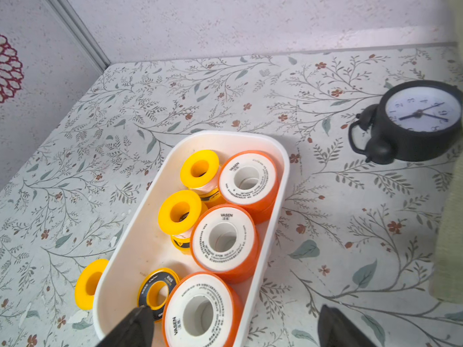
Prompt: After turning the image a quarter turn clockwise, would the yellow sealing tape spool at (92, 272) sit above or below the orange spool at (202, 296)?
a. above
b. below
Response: a

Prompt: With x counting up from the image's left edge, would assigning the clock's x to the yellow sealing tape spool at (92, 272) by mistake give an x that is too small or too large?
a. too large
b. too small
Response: a

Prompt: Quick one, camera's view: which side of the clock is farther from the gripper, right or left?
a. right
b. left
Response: a

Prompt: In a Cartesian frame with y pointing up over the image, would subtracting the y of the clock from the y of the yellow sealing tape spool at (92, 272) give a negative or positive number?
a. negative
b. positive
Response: a

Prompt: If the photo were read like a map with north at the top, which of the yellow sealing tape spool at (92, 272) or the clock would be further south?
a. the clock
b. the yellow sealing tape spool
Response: b

